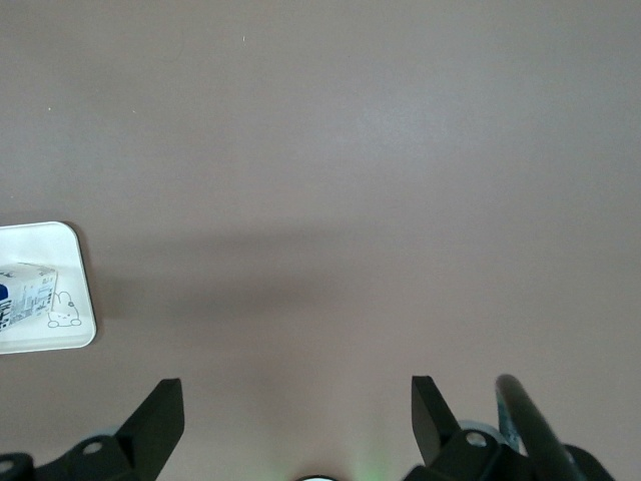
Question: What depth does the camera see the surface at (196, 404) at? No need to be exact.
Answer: approx. 27 in

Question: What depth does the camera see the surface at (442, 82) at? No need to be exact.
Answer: approx. 23 in

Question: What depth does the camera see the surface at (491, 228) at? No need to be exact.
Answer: approx. 24 in

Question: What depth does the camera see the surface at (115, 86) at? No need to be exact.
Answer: approx. 23 in

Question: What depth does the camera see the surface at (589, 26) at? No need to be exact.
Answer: approx. 22 in

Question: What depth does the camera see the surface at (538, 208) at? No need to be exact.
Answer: approx. 24 in

